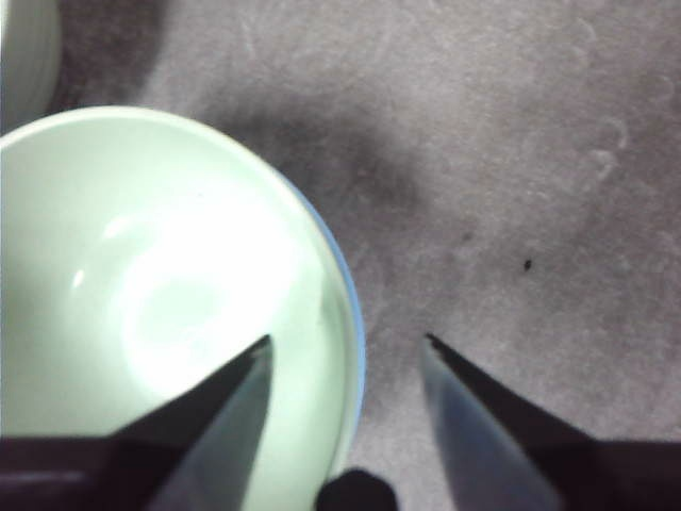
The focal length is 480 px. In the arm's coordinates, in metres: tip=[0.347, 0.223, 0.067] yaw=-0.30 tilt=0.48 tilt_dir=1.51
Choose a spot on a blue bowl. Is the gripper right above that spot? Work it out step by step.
Blue bowl: pixel (358, 338)
Going straight down, the gripper lands at: (348, 346)
Error right in the picture ≈ 0.002 m
Error up in the picture ≈ 0.003 m
Picture right, in the arm's axes = (cos(yaw), sin(yaw)) = (cos(-0.30), sin(-0.30)) = (0.955, -0.296)
Picture up, in the arm's axes = (-sin(yaw), cos(yaw)) = (0.296, 0.955)
Move = error right × picture right + error up × picture up = 0.002 × (0.955, -0.296) + 0.003 × (0.296, 0.955) = (0.003, 0.002) m
Goal = tip + move = (0.347, 0.223) + (0.003, 0.002) = (0.350, 0.225) m
Length of the move = √(0.003² + 0.002²) = 0.004 m
Lined up (within 0.02 m)? 0.004 < 0.02, so yes
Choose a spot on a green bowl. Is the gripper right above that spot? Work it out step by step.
Green bowl: pixel (160, 309)
Going straight down, the gripper lands at: (348, 346)
Error right in the picture ≈ -0.080 m
Error up in the picture ≈ 0.009 m
Picture right, in the arm's axes = (cos(yaw), sin(yaw)) = (cos(-0.30), sin(-0.30)) = (0.955, -0.296)
Picture up, in the arm's axes = (-sin(yaw), cos(yaw)) = (0.296, 0.955)
Move = error right × picture right + error up × picture up = -0.080 × (0.955, -0.296) + 0.009 × (0.296, 0.955) = (-0.074, 0.032) m
Goal = tip + move = (0.347, 0.223) + (-0.074, 0.032) = (0.273, 0.255) m
Length of the move = √((-0.074)² + 0.032²) = 0.081 m
Lined up (within 0.02 m)? 0.081 ≥ 0.02, so no
